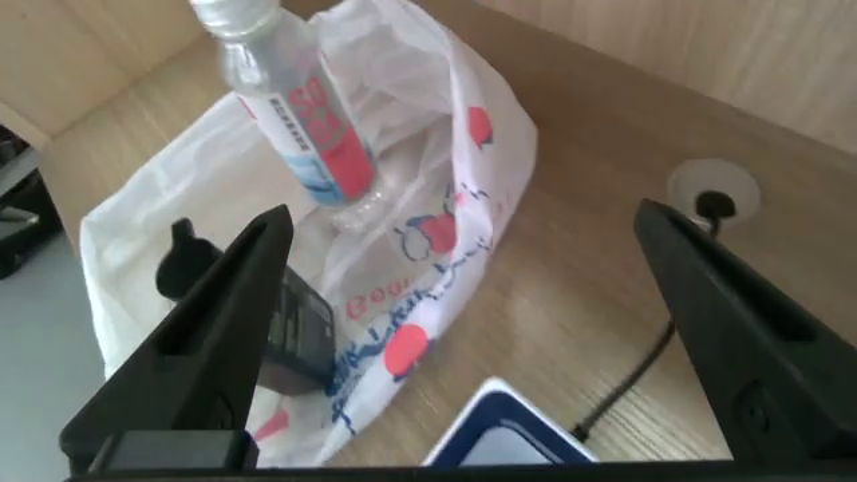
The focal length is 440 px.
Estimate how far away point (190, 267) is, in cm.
20.0
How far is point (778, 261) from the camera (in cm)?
27.9
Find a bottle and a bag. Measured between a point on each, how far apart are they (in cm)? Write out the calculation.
Bottle: pixel (272, 62), depth: about 22.1 cm
Bag: pixel (406, 74), depth: about 30.5 cm
Offset across the image: about 6.9 cm
Depth offset = 30.5 - 22.1 = 8.4 cm
Total distance = sqrt(offset across the image^2 + depth offset^2) = sqrt(6.9^2 + 8.4^2) = 10.9 cm
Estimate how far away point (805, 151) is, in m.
0.309
